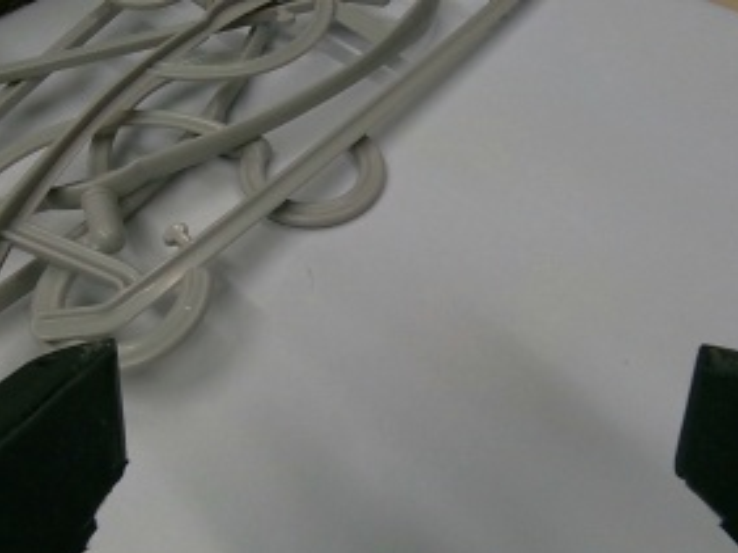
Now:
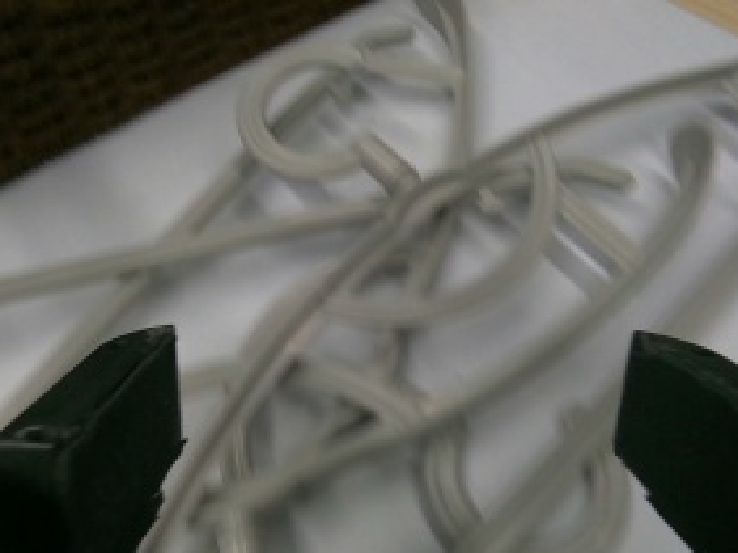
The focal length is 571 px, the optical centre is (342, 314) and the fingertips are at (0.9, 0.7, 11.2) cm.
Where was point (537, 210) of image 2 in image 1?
[315, 10]
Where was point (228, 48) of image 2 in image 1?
out of view
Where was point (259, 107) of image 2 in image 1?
out of view
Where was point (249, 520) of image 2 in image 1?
[104, 190]
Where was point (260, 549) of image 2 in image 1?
[113, 204]
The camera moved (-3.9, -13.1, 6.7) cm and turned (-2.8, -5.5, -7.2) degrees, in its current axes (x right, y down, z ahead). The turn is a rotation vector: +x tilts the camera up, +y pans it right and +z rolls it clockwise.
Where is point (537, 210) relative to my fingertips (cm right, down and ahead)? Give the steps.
Same point in image 1: (315, 10)
Lens distortion: small
Corrected for the turn = (315, 10) rotated by (2.8, 5.5, 7.2) degrees = (411, -25)
Parallax in y = -25 − 210 = -235 px
Pixels from centre = -25 − 314 = -339 px
Depth = (focal length × move down − pixels from centre × move ahead) ÷ parallax = (571 × (-13.1) − (-339) × 6.7) ÷ (-235) = (-7480.1 − (-2271.3)) ÷ (-235) = -5208.8 ÷ (-235) = 22.2 cm
Right of the camera = (x − centre x) × depth ÷ focal length = (537 − 342) × 22.2 ÷ 571 = 7.6 cm
Down from the camera = (y − centre y) × depth ÷ focal length = (210 − 314) × 22.2 ÷ 571 = -4.0 cm
From the fingertips = (right, down, depth) − fingertips = (7.6, -4.0, 22.2) − (0.9, 0.7, 11.2) = (6.7, -4.7, 11.0) cm
Between the fingers? no
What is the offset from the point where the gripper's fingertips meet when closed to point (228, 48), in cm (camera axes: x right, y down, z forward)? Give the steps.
Same point in image 1: out of view, so can't triangulate
Estimated depth ≈ 29.0 cm
Right of the camera = (x − centre x) × depth ÷ focal length = (228 − 342) × 29.0 ÷ 571 = -5.8 cm
Down from the camera = (y − centre y) × depth ÷ focal length = (48 − 314) × 29.0 ÷ 571 = -13.5 cm
From the fingertips = (right, down, depth) − fingertips = (-5.8, -13.5, 29.0) − (0.9, 0.7, 11.2) = (-6.7, -14.2, 17.8) cm
Between the fingers? no
